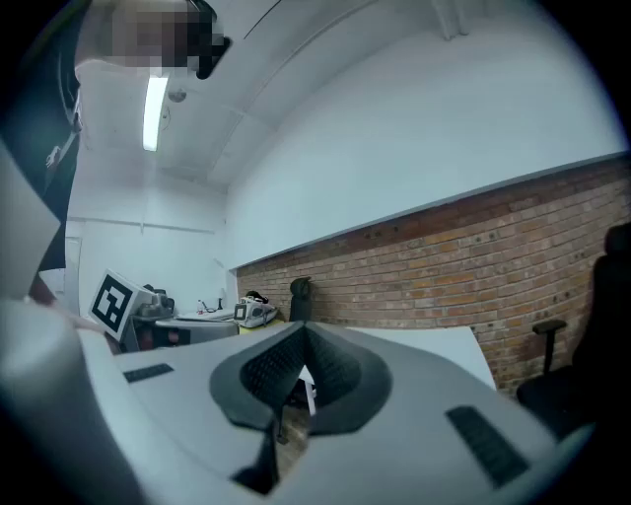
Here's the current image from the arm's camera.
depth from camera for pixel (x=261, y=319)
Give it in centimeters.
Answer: 119.6 centimeters
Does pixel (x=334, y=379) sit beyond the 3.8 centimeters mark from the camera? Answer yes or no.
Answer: Yes
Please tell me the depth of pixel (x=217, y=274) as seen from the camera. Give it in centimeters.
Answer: 212.2 centimeters
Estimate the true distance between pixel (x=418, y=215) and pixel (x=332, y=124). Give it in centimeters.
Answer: 98.8 centimeters
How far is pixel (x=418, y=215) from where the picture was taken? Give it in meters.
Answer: 0.759 meters
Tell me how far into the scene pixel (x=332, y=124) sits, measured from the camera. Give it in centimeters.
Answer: 101.3 centimeters
